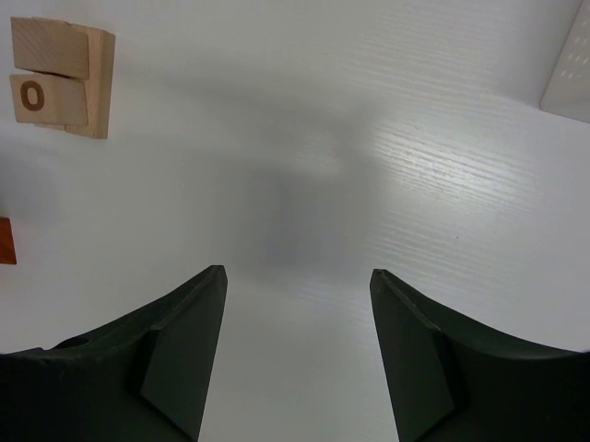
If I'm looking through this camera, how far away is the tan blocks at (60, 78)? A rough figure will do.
about 9 inches
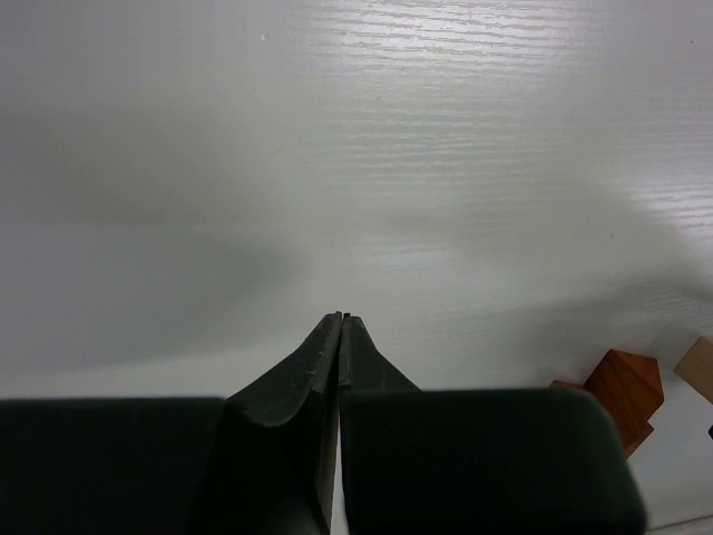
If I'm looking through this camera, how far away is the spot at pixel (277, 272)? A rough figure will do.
about 7 inches
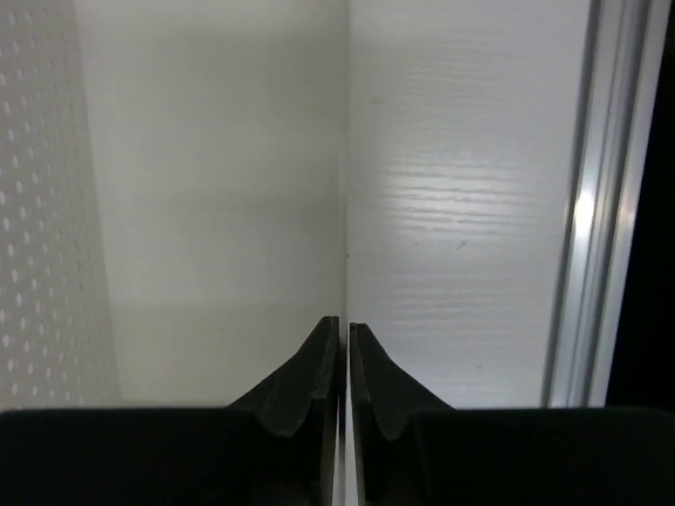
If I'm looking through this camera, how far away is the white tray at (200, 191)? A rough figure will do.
about 8 inches
